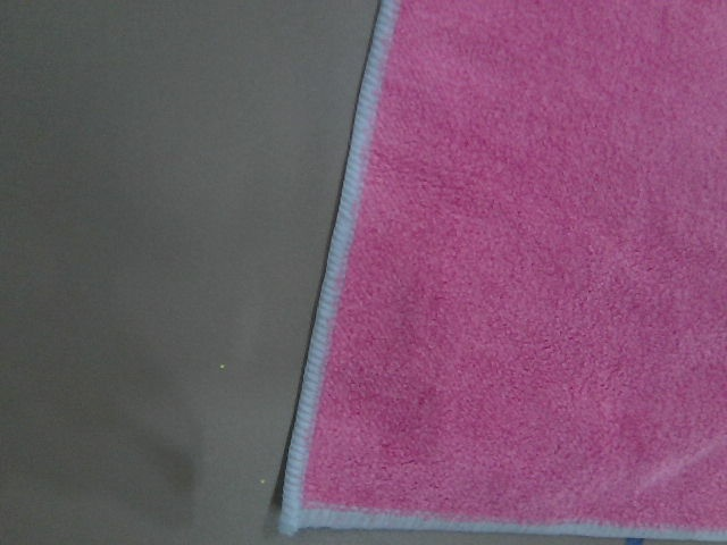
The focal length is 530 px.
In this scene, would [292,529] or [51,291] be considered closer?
[51,291]

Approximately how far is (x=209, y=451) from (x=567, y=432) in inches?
5.30

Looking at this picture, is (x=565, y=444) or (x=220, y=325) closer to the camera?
(x=220, y=325)

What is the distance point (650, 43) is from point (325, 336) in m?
0.177

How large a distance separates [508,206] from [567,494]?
0.383 ft

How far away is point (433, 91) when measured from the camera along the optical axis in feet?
0.603

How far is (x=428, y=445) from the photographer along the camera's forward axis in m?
0.189

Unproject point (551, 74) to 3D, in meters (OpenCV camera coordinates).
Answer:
(0.072, -0.076, 0.201)

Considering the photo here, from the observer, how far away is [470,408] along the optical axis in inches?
7.61

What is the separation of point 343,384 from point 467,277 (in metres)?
0.058

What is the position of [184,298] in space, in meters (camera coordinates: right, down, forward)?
(-0.056, 0.007, 0.164)

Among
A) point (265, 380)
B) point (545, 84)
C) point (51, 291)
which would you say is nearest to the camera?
point (51, 291)

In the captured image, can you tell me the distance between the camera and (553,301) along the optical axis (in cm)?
20.2

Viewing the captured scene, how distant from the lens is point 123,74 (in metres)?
0.156

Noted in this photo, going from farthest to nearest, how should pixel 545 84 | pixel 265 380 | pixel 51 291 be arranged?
1. pixel 545 84
2. pixel 265 380
3. pixel 51 291

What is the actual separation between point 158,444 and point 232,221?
0.239 feet

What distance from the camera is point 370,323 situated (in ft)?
0.593

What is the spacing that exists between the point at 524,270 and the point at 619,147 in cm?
6.7

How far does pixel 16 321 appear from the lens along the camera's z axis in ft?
0.492

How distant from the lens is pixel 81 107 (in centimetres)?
15.3

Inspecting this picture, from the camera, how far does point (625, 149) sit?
0.697 ft

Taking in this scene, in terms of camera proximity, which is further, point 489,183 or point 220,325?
point 489,183

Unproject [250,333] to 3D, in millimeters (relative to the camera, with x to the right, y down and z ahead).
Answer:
(-37, 19, 171)
